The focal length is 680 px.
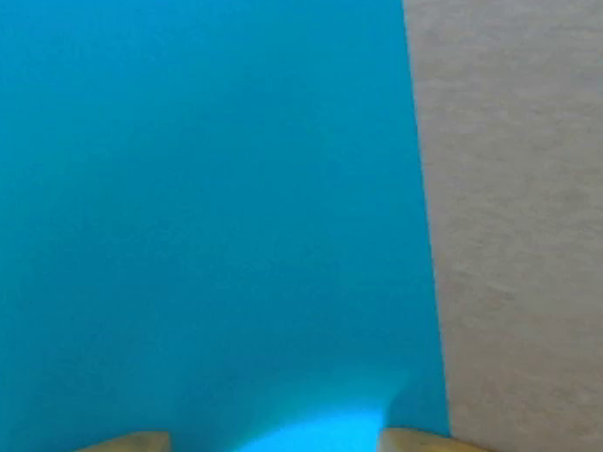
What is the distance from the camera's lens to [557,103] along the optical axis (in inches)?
2.52

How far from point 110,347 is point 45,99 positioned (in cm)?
3.6

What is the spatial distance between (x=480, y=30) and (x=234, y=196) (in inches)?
1.40

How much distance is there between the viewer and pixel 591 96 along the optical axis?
6.2 cm

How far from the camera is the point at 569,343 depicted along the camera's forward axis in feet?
0.237

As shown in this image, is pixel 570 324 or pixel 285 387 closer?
pixel 570 324

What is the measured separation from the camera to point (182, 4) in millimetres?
77

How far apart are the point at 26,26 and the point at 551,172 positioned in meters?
0.064

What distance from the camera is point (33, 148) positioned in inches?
3.53

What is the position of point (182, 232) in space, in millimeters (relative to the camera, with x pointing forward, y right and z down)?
(89, -16, 1)

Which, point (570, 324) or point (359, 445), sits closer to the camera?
point (570, 324)

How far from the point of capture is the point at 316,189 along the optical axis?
8.1 cm

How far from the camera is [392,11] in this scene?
0.070 metres

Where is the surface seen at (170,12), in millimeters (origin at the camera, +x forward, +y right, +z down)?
(78, -15, -25)

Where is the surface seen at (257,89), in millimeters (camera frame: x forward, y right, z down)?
(79, -5, -16)

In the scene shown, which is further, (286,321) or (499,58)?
(286,321)

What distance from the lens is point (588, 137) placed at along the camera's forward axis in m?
0.063

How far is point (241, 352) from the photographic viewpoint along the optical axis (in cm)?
9.3

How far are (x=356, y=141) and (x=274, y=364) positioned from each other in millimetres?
34

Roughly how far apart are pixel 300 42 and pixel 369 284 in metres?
0.030
